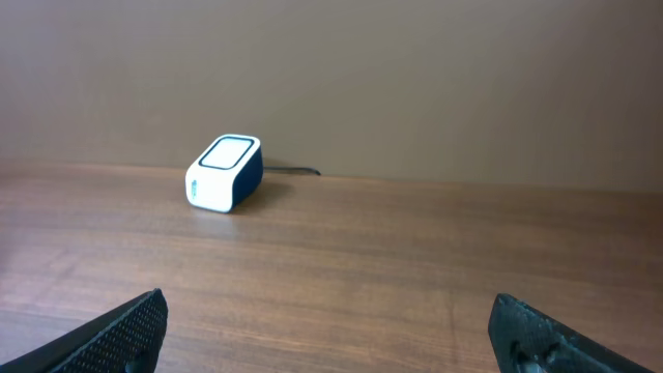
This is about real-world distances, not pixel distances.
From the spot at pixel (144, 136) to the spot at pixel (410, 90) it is 52.6 centimetres.
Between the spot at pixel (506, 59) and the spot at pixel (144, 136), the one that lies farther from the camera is the spot at pixel (144, 136).
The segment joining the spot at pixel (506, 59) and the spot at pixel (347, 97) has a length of 25.2 centimetres.
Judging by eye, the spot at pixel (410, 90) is 55.4 centimetres from the camera.
